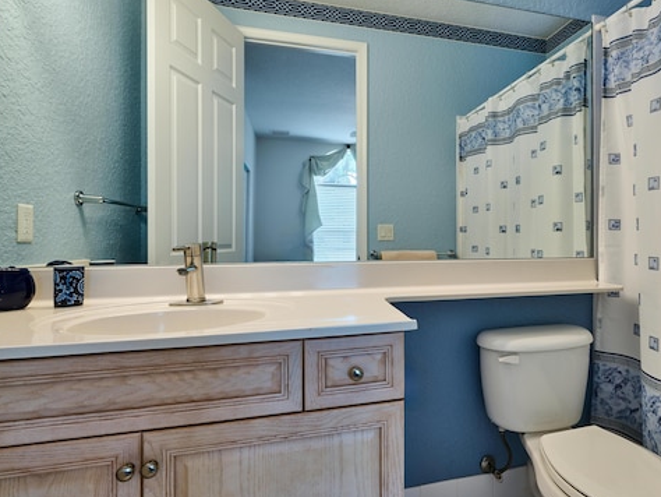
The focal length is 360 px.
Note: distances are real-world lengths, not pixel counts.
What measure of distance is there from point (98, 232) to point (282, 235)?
1.84 ft

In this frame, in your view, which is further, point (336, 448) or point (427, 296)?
point (427, 296)

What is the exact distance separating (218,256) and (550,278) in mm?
1258

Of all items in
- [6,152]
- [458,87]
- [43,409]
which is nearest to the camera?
[43,409]

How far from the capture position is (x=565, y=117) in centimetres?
139

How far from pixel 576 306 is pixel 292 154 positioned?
1278mm

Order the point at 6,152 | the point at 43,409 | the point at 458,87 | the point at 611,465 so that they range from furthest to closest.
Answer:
the point at 458,87, the point at 6,152, the point at 611,465, the point at 43,409

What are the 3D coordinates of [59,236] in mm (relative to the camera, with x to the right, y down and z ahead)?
(-807, -39, 1185)

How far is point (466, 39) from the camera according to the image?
136 cm

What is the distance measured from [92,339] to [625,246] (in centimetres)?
164

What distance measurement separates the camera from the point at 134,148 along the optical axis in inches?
48.1

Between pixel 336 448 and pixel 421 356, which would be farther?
pixel 421 356

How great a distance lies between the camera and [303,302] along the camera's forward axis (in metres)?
1.09

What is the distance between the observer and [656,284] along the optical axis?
110 centimetres

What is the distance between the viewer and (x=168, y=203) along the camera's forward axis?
48.5 inches

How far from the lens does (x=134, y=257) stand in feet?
3.97

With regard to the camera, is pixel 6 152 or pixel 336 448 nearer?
pixel 336 448

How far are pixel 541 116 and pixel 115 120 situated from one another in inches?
61.6

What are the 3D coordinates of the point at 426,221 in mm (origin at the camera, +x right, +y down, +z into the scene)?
(367, -105, 1341)

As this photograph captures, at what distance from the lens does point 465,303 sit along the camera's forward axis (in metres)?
1.33

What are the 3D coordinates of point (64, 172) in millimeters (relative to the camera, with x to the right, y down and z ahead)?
(-797, -234, 1187)

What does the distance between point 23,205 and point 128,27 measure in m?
0.63

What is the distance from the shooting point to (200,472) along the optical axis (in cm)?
76
